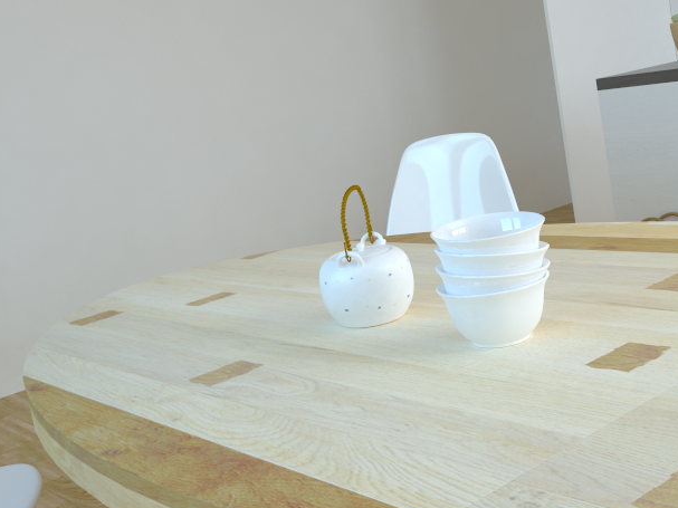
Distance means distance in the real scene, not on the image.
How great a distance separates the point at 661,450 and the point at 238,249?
14.0 feet

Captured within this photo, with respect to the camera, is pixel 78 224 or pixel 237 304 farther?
pixel 78 224

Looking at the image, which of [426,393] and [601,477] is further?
[426,393]

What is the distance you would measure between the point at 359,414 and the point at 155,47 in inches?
154

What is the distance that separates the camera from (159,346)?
5.40 feet

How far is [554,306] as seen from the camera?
1432 millimetres

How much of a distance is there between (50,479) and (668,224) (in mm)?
2251

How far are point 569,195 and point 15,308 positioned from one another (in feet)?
12.3

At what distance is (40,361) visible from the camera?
5.59ft

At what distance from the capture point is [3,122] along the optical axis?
4353 mm

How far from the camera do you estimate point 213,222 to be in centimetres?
498

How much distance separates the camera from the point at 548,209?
21.3 feet

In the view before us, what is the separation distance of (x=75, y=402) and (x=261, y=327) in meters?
0.34

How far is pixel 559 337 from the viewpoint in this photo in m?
1.28

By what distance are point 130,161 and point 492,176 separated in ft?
8.23

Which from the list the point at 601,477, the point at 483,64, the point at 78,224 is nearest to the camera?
the point at 601,477

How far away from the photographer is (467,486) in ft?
2.94

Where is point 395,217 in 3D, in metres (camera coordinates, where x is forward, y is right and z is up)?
(2.73, 0.16, 0.10)

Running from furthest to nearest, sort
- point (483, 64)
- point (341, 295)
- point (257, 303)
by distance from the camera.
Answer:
1. point (483, 64)
2. point (257, 303)
3. point (341, 295)

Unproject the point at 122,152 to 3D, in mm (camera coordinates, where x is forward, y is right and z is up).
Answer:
(4681, -1008, 476)

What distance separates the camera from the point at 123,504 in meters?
1.15

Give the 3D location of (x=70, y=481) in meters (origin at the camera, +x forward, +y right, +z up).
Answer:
(3.22, -0.84, -0.72)

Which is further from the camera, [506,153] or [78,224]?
[506,153]
